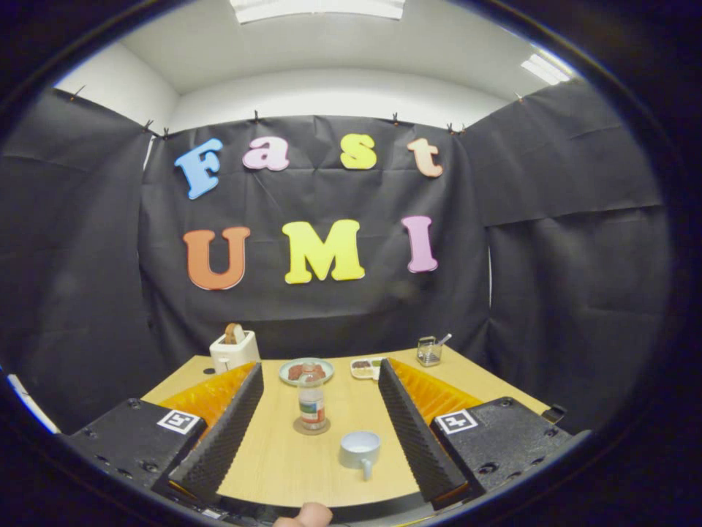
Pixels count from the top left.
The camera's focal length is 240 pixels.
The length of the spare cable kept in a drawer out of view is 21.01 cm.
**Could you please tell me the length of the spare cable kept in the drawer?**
It is 21.01 cm.

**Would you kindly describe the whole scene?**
Two gripper jaws with black and orange parts reach over a light wooden table set with a white toaster, a clear bottle, a pale blue cup, a plate of food and a few smaller items. Black curtains surround the table, and large colourful letters on them read "Fast UMI". A fingertip shows at the bottom edge, and there are lights on the ceiling above.

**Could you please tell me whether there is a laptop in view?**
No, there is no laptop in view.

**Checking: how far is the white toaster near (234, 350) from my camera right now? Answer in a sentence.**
In camera coordinates, the white toaster near (234, 350) has a depth of 0.636 meters.

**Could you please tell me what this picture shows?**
It shows a gripper's view of a light wooden table holding a toaster, a clear bottle, a pale blue cup and a few dishes, with colourful letters on a black backdrop behind.

